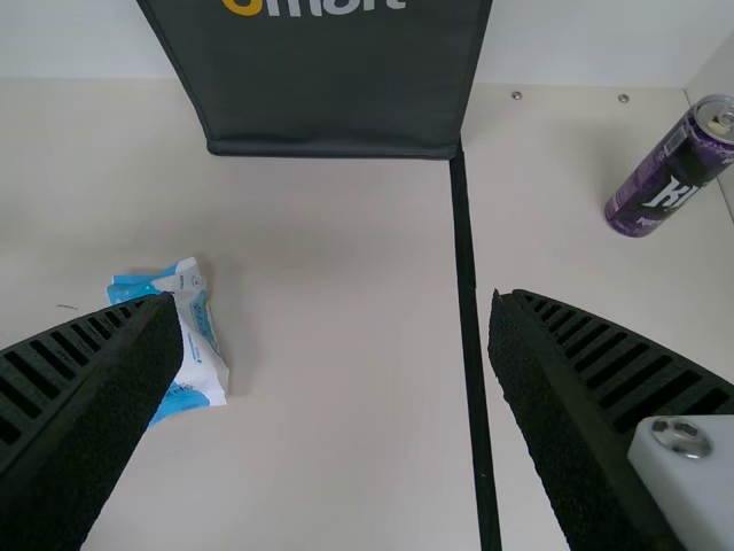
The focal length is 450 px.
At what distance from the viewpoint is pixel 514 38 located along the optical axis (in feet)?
1.757

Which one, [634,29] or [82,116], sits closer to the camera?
[634,29]

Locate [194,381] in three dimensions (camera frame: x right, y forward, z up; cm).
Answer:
(-15.4, 39.8, -9.5)

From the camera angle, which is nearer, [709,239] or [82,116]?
[709,239]

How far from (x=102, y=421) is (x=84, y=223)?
505 millimetres

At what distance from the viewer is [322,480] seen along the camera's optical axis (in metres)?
0.392

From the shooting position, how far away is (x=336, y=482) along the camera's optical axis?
391 mm

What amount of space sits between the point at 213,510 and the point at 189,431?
2.81 inches

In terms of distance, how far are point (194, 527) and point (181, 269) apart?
0.764 ft

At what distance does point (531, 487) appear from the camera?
0.391 m

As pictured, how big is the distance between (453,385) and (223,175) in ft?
1.144

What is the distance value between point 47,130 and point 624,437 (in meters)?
0.683

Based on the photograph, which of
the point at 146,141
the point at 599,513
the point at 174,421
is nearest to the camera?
the point at 599,513

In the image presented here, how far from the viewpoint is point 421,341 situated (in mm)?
446

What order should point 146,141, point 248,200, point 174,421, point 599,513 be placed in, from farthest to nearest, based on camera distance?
point 146,141 → point 248,200 → point 174,421 → point 599,513

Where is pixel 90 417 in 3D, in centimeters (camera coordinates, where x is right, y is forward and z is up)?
(-4.6, 7.4, -2.4)

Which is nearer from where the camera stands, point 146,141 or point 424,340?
point 424,340

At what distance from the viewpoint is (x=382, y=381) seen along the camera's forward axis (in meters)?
0.428

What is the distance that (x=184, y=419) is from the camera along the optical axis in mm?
412

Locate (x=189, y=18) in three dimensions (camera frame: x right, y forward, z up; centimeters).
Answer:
(-15.5, 38.7, 22.2)

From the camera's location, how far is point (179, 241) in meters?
0.489

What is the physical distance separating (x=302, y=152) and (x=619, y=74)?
422 mm

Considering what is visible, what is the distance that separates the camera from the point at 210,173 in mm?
527
